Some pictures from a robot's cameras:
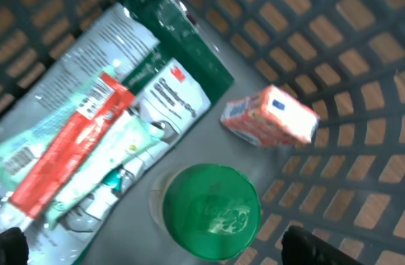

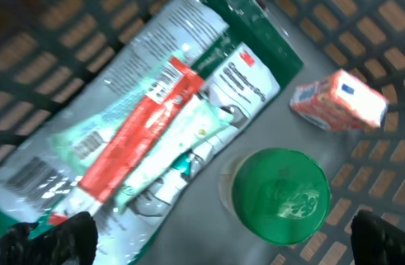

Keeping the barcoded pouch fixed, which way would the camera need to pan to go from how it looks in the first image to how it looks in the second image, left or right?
Left
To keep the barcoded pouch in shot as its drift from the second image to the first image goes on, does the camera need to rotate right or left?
Left
